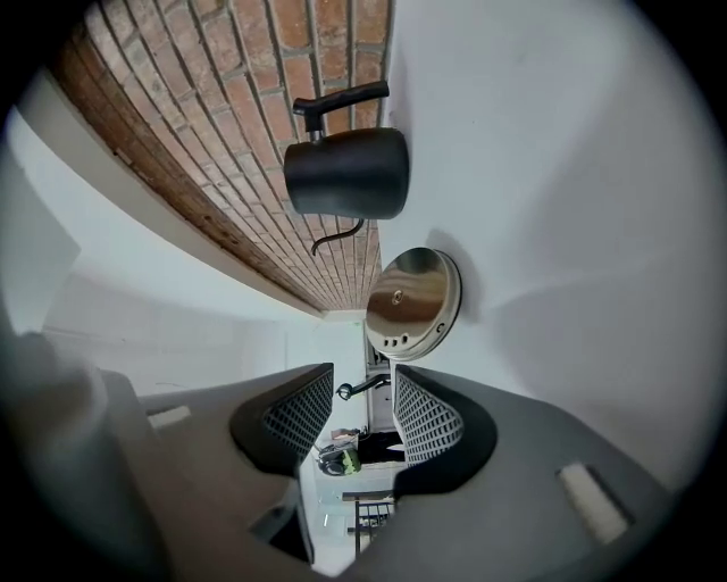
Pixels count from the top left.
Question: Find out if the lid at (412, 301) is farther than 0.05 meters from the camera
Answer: yes

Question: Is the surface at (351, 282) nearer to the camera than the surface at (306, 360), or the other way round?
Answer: the surface at (351, 282)

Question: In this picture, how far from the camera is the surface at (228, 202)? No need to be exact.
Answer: approximately 0.44 meters

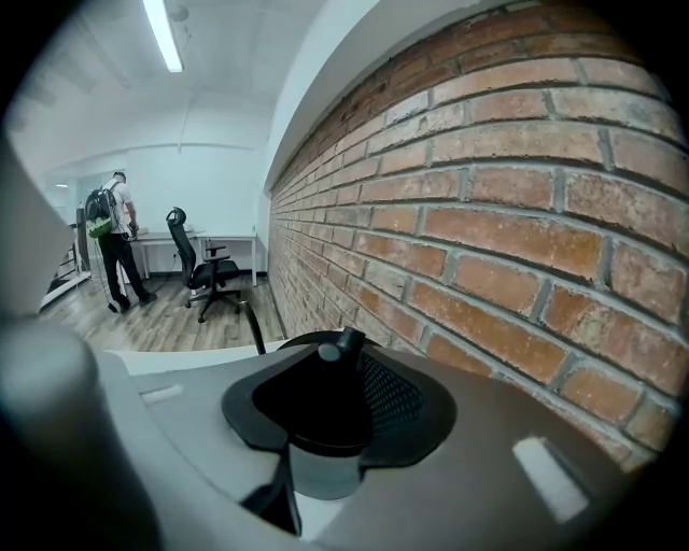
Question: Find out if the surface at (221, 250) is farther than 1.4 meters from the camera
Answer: yes

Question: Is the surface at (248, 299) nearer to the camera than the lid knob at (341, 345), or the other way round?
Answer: the lid knob at (341, 345)

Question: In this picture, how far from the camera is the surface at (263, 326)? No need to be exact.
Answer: approximately 1.40 meters

